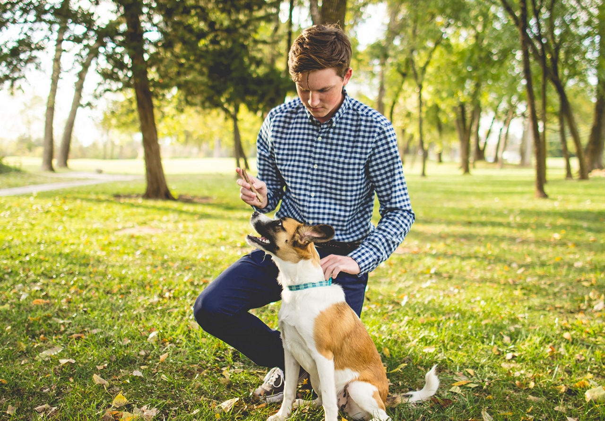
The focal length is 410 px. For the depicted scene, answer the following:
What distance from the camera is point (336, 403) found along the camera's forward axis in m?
2.56

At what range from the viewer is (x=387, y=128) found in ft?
10.0

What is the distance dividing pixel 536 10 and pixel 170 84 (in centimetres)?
1325

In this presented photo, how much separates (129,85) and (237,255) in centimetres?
785

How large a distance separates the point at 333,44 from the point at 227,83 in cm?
1294

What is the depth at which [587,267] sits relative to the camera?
6.70m

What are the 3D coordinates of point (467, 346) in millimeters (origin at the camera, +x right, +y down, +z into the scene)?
(1633, 1341, 4004)

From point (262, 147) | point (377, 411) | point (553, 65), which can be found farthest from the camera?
point (553, 65)

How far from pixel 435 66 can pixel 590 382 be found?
28.6 meters

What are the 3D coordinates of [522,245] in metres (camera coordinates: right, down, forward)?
(4.57, 0.73, 8.44)

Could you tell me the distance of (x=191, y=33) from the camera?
12211mm

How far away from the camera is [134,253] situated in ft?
22.9

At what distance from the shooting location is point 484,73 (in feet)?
53.3

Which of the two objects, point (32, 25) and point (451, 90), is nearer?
point (32, 25)

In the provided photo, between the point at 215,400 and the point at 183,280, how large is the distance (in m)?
2.72

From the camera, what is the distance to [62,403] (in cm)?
294

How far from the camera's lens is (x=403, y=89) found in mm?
32375

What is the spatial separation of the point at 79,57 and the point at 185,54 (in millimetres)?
2966

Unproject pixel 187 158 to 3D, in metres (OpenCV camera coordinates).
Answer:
(-19.47, -8.75, 68.81)

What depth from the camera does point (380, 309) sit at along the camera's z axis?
499 cm

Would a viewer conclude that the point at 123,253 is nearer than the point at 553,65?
Yes

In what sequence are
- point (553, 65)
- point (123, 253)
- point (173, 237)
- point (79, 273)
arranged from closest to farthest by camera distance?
1. point (79, 273)
2. point (123, 253)
3. point (173, 237)
4. point (553, 65)
